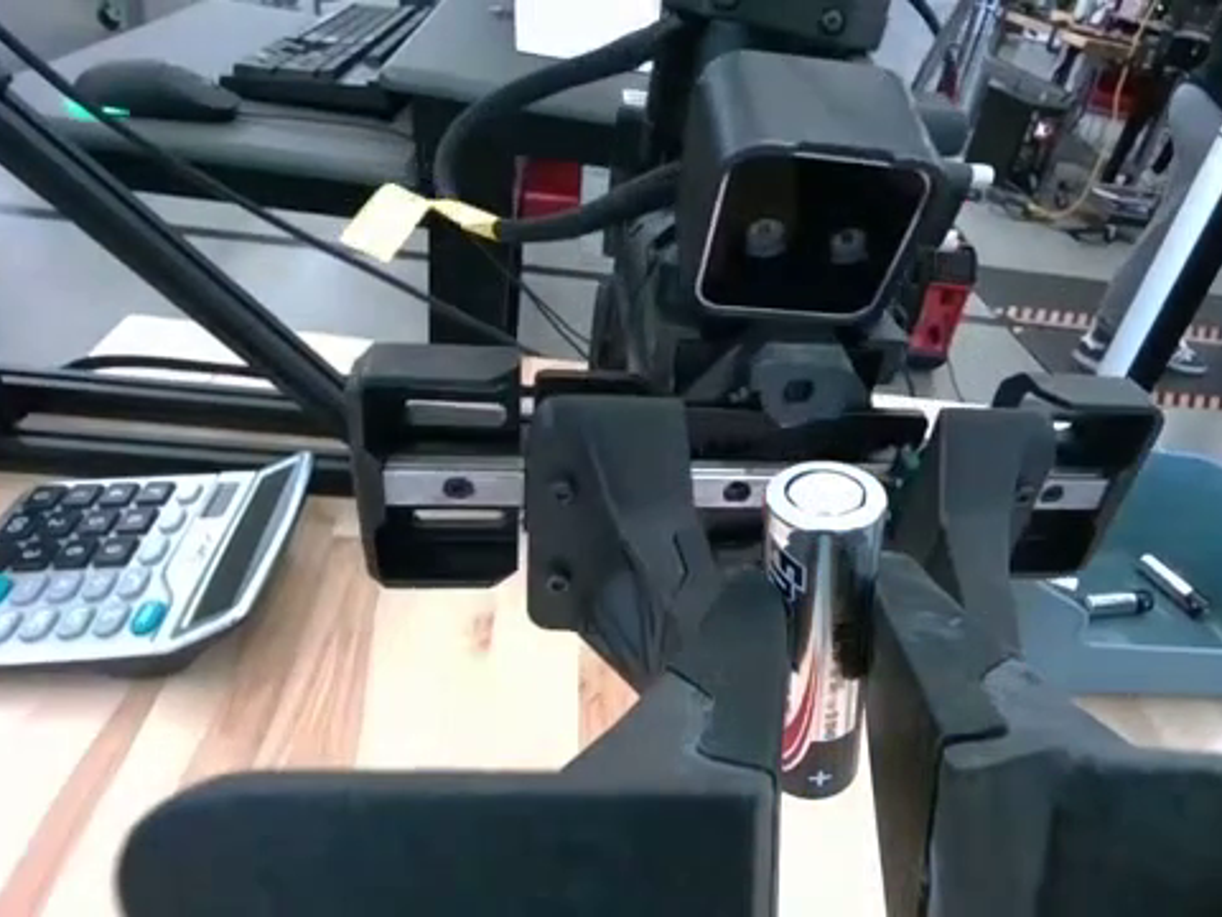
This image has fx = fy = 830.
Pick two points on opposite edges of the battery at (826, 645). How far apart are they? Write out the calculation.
Physical span ≈ 4.3 cm
Opposite edges: (826, 462), (826, 796)
Apparent span = 796 − 462 = 334 px
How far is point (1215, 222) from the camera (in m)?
2.17
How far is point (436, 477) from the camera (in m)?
0.17
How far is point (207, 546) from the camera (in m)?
0.38
